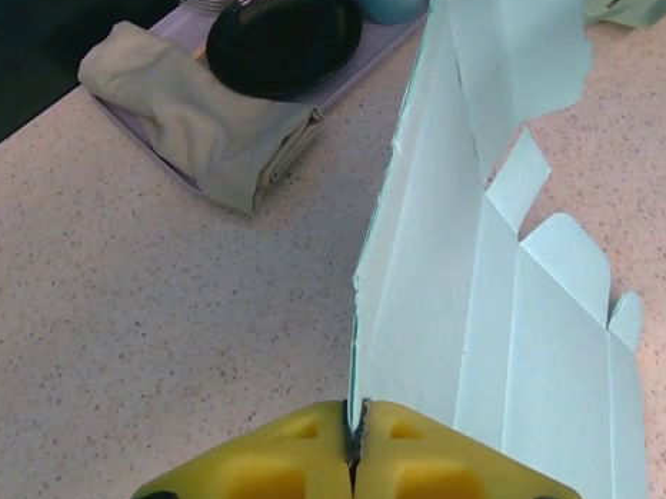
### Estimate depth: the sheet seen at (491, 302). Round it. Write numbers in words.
Ten inches.

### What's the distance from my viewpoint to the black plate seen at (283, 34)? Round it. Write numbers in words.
Twenty-one inches.

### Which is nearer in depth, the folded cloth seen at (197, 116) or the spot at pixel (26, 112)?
The folded cloth seen at (197, 116).

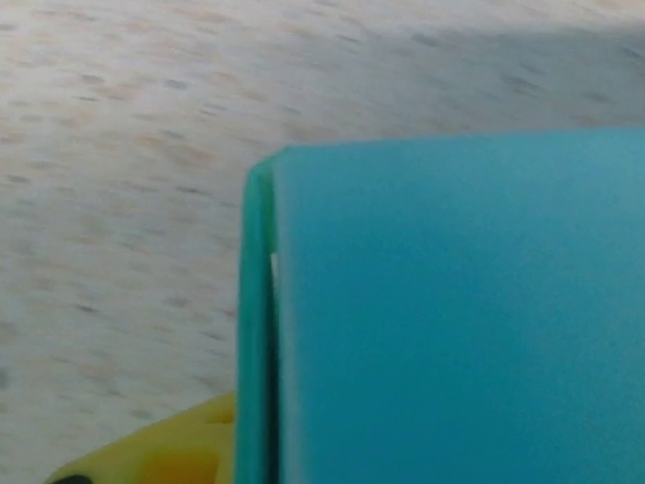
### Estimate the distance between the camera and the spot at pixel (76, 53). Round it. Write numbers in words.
Six inches.

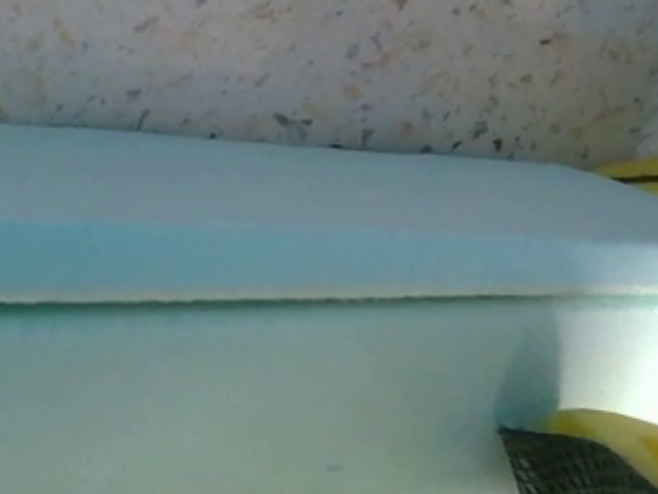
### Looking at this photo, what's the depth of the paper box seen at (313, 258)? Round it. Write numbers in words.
Three inches.

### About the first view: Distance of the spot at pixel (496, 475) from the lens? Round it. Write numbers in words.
Three inches.

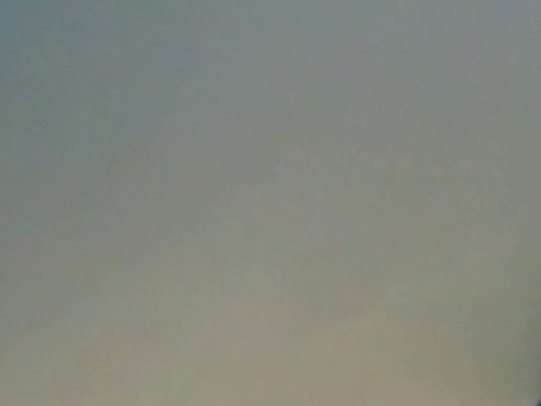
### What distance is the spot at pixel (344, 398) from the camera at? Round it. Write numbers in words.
Three inches.

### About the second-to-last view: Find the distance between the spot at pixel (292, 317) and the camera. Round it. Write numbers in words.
Three inches.

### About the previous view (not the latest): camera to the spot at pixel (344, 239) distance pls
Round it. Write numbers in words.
Three inches.

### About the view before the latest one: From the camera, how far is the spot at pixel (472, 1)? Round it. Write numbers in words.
Five inches.

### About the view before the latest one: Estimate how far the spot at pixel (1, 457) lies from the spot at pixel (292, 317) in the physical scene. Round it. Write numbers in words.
One inch.

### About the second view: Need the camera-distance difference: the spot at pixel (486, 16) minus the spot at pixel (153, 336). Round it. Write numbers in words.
One inch.

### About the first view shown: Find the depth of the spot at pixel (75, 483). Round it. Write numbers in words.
Fifteen inches.

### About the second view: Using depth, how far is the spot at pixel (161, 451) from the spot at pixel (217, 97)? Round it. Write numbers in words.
Four inches.

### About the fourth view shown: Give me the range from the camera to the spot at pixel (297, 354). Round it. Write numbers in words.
Three inches.

